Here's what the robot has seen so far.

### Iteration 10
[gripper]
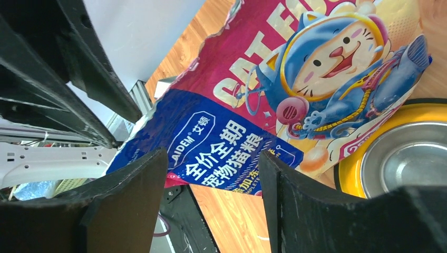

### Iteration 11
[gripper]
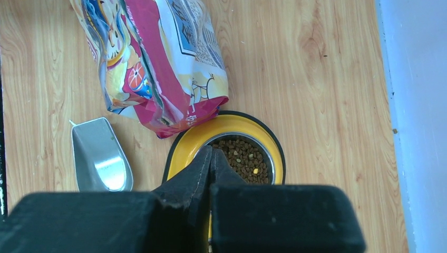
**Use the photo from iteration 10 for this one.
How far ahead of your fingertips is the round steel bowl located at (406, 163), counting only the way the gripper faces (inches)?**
2.9 inches

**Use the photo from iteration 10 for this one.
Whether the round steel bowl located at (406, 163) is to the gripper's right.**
yes

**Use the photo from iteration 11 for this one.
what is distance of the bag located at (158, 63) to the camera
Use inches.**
6.9 inches

